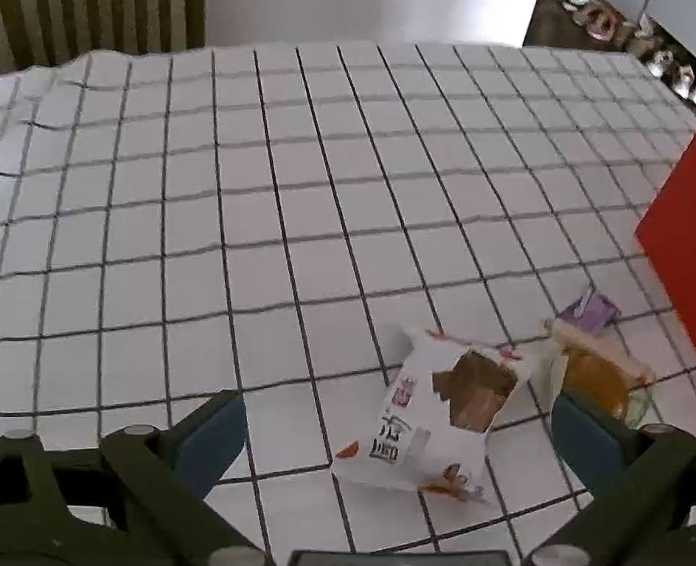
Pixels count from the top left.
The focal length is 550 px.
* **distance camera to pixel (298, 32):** 43.1 in
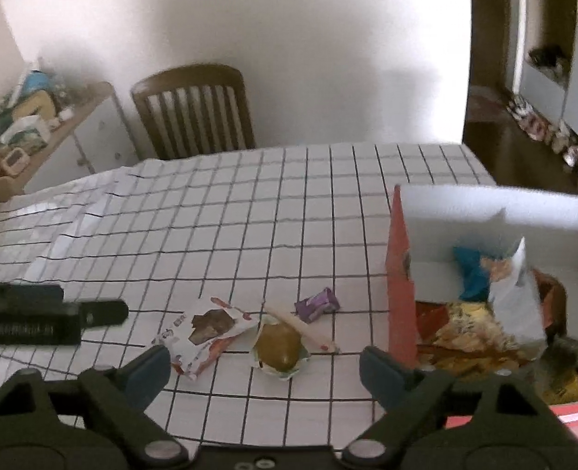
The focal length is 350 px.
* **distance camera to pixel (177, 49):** 39.0 in
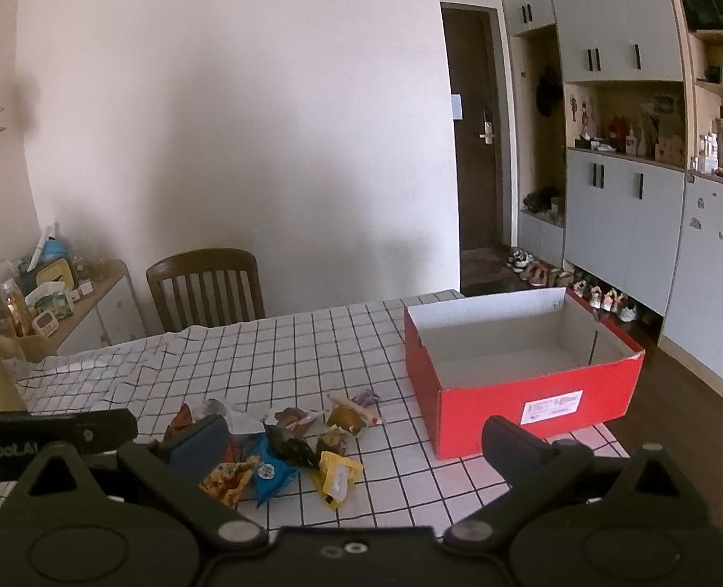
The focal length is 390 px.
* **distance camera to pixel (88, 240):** 46.5 in
